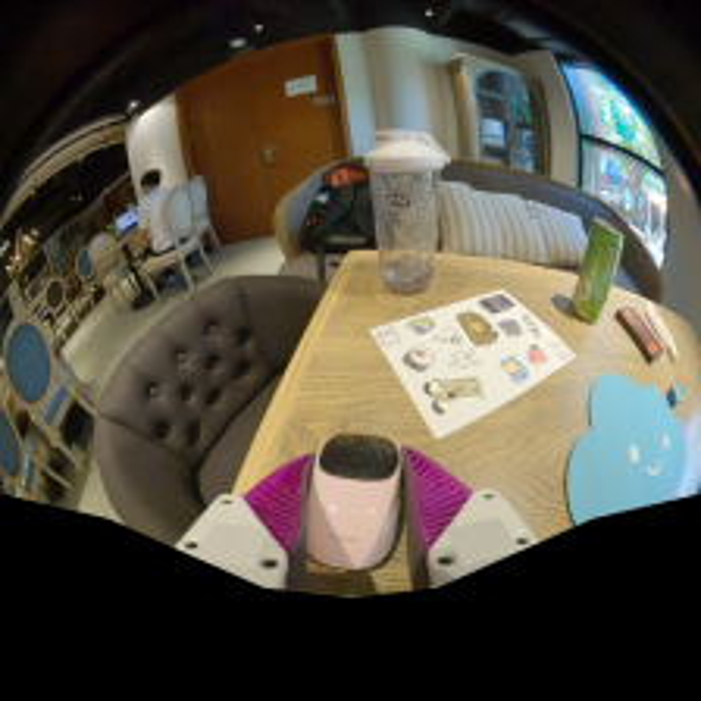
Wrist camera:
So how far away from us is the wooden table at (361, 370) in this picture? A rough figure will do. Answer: Looks like 28cm.
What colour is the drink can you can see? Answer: Green
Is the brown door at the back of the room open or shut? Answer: Shut
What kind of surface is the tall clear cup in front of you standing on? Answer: A wooden table
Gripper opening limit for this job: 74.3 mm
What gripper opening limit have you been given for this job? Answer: 74.3 mm
